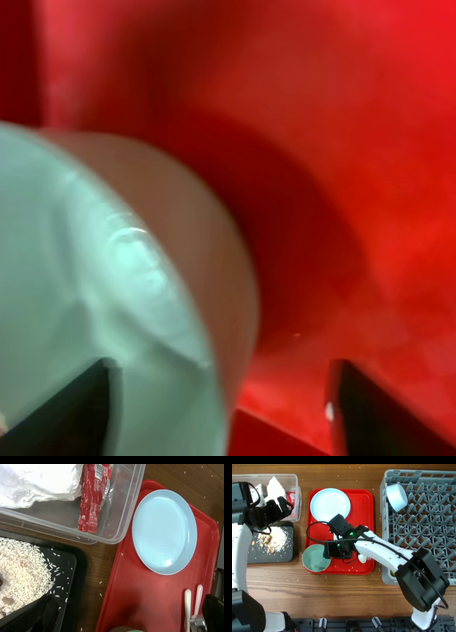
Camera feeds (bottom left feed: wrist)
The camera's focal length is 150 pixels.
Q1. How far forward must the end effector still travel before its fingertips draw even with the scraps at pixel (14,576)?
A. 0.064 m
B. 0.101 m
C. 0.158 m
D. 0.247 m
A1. B

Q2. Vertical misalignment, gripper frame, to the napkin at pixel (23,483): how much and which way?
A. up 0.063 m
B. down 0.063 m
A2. A

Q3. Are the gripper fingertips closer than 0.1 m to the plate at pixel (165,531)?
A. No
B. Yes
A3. A

